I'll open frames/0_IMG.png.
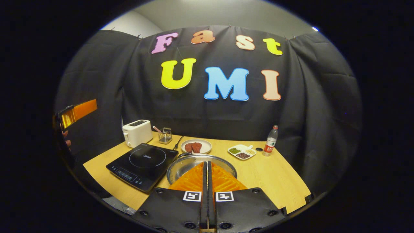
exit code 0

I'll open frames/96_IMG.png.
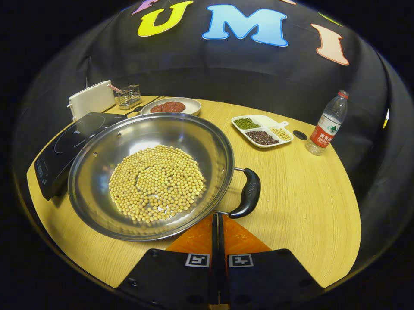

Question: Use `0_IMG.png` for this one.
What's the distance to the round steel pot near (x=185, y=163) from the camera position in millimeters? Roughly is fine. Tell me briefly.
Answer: Depth: 421mm.

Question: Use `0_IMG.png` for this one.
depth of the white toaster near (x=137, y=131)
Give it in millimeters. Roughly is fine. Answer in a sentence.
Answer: It's 552mm away.

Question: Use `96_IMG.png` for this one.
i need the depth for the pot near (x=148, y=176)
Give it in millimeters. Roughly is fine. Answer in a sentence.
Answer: It's about 236mm away.

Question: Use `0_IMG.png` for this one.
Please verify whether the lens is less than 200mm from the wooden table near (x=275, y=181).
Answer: No

